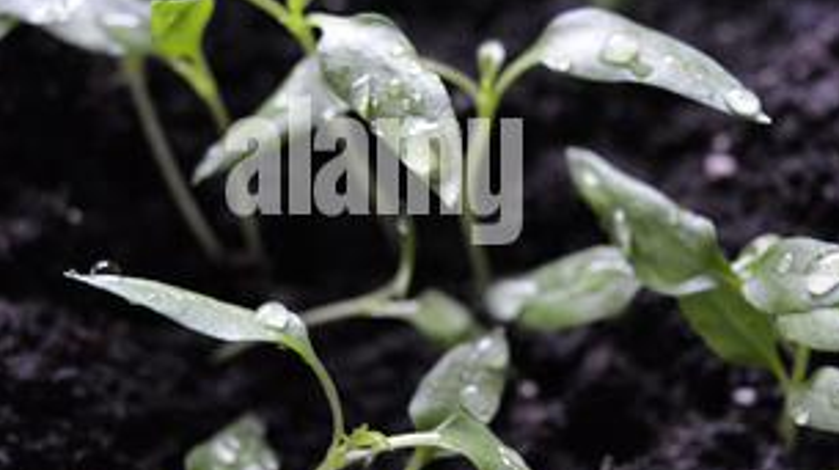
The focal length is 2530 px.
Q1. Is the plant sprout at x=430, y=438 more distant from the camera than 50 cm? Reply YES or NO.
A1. NO

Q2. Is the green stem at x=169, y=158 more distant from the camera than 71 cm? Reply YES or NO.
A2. NO

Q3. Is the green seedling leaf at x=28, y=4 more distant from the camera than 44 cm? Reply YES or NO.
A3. NO

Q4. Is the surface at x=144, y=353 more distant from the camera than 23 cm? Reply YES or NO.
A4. YES

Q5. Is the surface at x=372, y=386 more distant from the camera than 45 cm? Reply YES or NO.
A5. NO

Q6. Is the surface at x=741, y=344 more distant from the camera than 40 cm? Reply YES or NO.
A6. NO

